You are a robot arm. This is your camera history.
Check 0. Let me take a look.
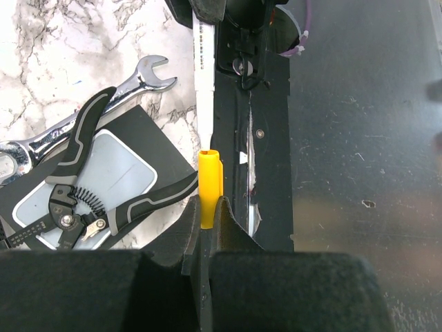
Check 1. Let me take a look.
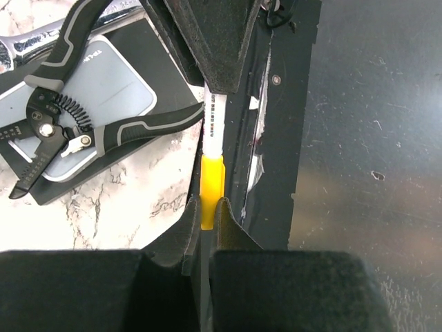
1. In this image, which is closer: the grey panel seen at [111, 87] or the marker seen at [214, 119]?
marker
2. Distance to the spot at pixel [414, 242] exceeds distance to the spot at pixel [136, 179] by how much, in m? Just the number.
0.132
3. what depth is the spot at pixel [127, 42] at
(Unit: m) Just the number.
0.237
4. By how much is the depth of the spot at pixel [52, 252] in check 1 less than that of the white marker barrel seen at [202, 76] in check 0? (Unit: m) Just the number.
0.093
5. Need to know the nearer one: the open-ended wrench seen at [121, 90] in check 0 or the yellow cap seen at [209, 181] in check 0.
yellow cap
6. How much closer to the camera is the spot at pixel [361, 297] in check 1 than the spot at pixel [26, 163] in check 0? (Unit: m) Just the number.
0.222
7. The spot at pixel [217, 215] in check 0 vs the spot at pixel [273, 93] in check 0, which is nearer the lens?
spot at pixel [217, 215] in check 0
